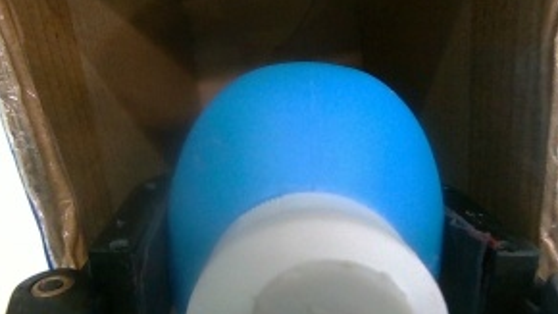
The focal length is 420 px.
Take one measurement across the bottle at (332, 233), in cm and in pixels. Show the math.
Physical size ≈ 5.2 cm
Edges: (171, 236), (441, 232)
Apparent size = √((441 − 171)² + (236 − 232)²) = 270 px
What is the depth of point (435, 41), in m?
0.098
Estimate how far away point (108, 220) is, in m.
0.082
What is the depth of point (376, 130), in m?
0.077
